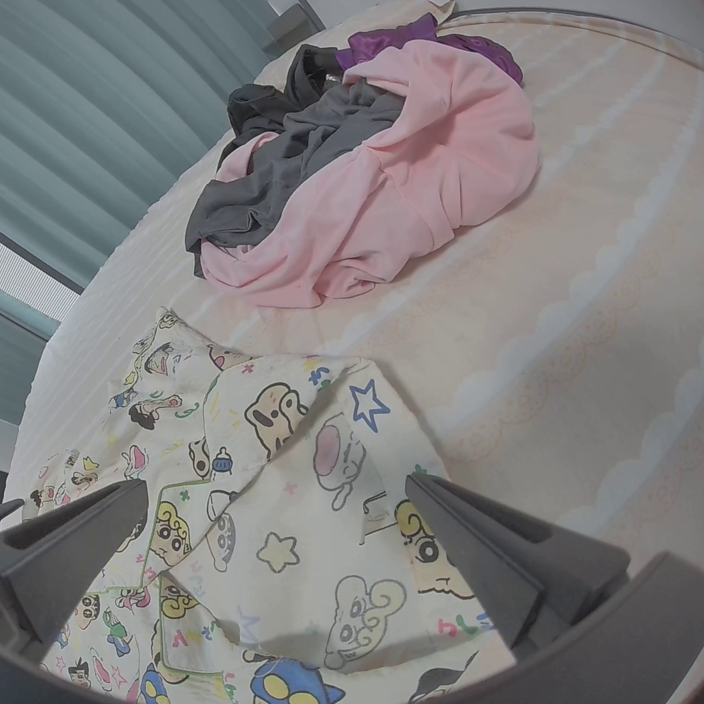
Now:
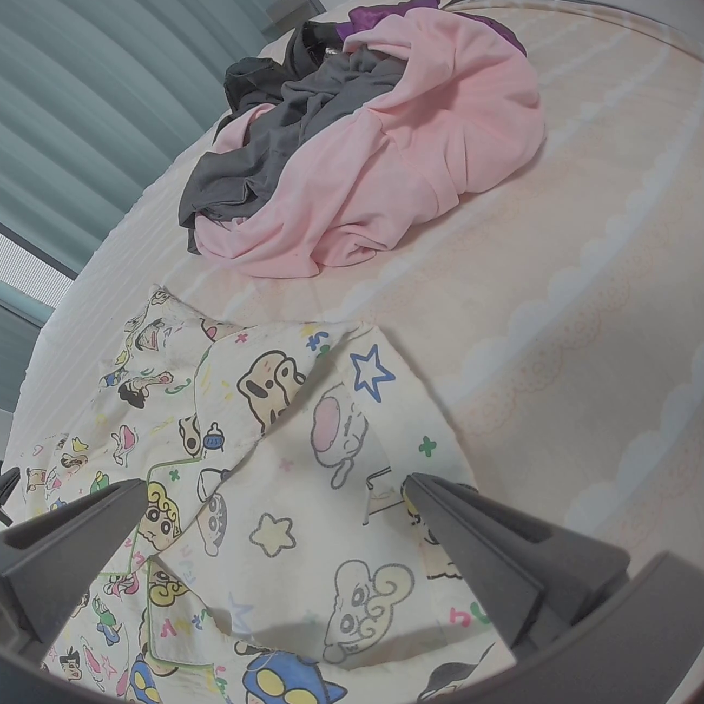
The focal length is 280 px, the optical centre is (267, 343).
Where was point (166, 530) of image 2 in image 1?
[177, 546]
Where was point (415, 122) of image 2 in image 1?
[412, 158]
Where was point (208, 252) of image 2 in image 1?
[214, 279]
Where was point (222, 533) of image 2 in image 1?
[230, 550]
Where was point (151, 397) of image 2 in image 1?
[161, 420]
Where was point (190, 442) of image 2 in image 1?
[200, 464]
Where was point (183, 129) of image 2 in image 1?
[185, 144]
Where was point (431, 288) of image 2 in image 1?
[426, 322]
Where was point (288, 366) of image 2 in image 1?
[291, 397]
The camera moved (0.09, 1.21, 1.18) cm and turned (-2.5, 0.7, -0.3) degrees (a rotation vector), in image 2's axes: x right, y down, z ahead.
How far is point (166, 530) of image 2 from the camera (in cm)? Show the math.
Same point in image 1: (177, 546)
Lens distortion: too large to triangulate
Depth by eye: about 16.5 cm
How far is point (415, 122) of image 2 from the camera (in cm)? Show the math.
Same point in image 1: (412, 158)
Lens distortion: too large to triangulate
Depth by eye: about 13.5 cm
